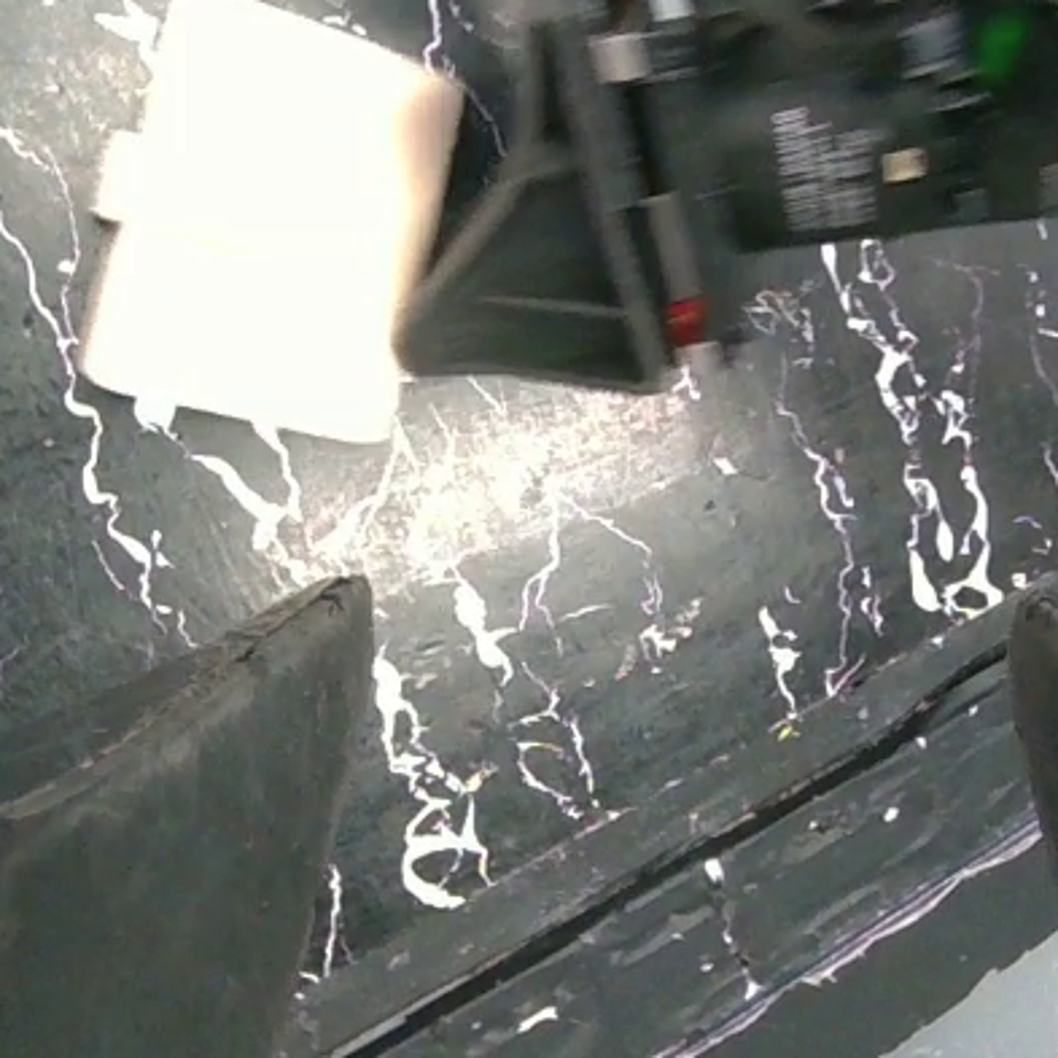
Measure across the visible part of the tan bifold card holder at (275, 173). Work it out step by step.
Actual size ~ 10.8 cm
Edge pixels: (222, 412), (308, 20)
Size in pixels = sqrt((308 - 222)**2 + (412 - 20)**2) = 401 px
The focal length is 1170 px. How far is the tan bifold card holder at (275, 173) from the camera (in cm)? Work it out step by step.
Distance from the camera = focal length * actual size / size in pixels = 1170 * 10.8 / 401 = 31.5 cm
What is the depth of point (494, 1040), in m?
0.39
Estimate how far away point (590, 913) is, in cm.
40.0
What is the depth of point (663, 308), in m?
0.28
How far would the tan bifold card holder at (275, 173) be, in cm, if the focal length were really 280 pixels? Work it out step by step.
Distance from the camera = focal length * actual size / size in pixels = 280 * 10.8 / 401 = 7.5 cm
